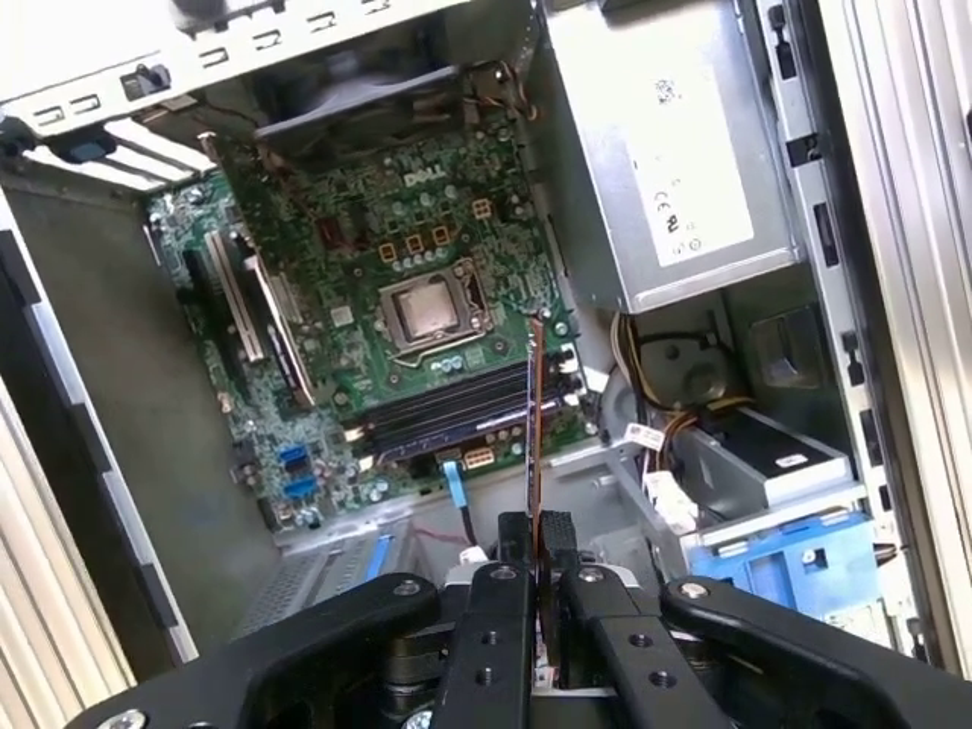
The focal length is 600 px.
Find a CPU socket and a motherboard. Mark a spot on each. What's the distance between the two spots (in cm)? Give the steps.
CPU socket: pixel (436, 310), depth ≈ 39.8 cm
Motherboard: pixel (366, 296), depth ≈ 40.1 cm
Gap across the image ≈ 4.8 cm
Depth gap = 40.1 − 39.8 = 0.3 cm
Total distance = √(gap across the image² + depth gap²) = √(4.8² + 0.3²) = 4.8 cm
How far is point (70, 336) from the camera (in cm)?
29.3
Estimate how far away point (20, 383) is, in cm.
24.7
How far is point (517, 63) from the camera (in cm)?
31.8
